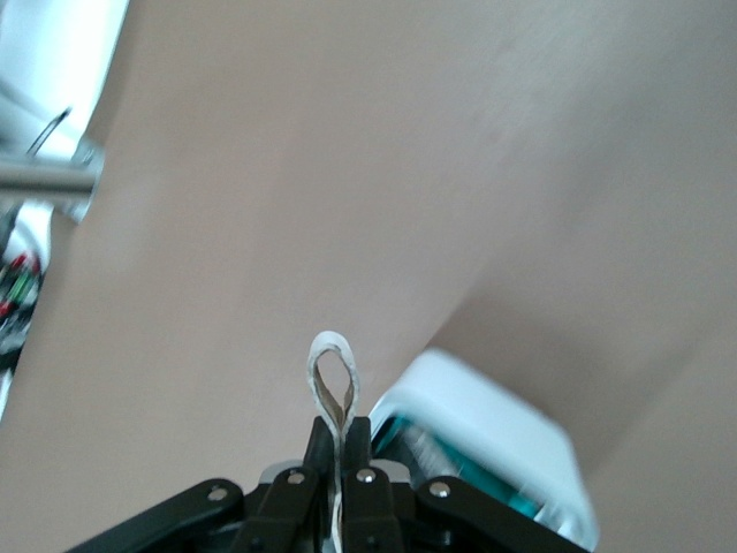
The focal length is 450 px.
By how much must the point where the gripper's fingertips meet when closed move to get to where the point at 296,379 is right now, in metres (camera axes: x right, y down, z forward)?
(-0.060, 0.036, 0.256)

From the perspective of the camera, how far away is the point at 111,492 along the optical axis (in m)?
0.515

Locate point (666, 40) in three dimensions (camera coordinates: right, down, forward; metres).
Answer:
(0.201, -0.162, 0.301)

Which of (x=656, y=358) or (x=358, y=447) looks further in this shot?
(x=656, y=358)

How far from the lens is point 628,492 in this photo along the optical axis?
13.70 inches

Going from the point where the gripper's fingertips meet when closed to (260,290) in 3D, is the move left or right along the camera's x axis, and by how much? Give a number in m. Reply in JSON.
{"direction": "left", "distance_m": 0.093}

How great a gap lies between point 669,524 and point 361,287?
305 millimetres

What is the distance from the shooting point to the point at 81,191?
45.8 centimetres

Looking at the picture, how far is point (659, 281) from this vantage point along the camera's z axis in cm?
32.2

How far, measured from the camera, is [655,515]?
1.130 ft

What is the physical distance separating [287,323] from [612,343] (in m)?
0.272

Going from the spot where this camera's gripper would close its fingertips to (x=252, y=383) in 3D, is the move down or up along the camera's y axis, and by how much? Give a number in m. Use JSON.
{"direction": "down", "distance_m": 0.043}

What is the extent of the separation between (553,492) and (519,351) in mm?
116

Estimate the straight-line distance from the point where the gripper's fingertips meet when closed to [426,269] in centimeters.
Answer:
22.4

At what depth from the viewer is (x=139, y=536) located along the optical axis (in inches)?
3.70

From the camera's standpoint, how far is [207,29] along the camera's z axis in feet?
1.306

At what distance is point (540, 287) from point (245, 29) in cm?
33.3

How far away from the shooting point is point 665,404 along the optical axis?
0.332m

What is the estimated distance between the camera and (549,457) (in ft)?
0.999

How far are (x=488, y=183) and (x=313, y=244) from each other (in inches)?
6.17

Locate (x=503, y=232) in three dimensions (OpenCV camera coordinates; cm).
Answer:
(10.3, -3.6, 34.8)

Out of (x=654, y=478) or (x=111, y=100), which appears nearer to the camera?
(x=654, y=478)

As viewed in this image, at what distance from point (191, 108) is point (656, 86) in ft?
1.254

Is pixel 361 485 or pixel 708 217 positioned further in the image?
pixel 708 217

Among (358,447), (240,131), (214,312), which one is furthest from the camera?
(214,312)

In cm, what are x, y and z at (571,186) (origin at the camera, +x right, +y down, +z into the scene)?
(14.9, -6.9, 33.0)

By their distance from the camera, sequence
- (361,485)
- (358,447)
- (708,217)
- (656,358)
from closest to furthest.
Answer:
(361,485)
(358,447)
(708,217)
(656,358)
